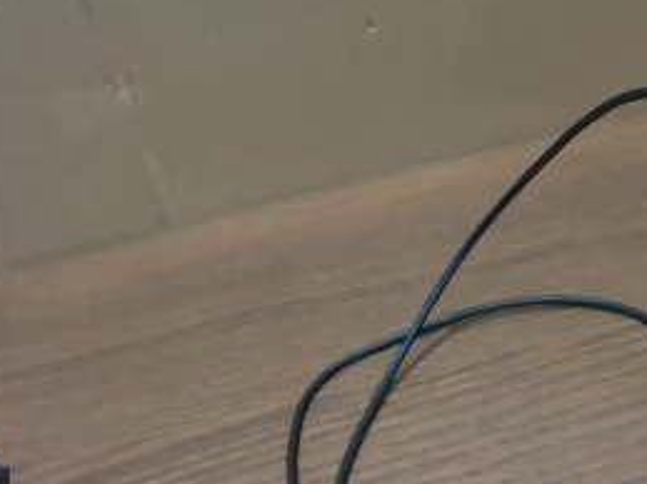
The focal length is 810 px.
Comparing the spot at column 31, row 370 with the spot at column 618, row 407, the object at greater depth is the spot at column 31, row 370.
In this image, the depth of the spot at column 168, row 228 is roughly 0.669 m.
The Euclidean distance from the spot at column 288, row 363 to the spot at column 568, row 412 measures 0.162 m.
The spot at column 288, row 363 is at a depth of 0.458 m.
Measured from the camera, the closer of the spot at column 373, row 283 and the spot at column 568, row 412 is the spot at column 568, row 412.
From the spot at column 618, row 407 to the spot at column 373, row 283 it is 0.190 m.
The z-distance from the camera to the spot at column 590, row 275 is 0.444 m.
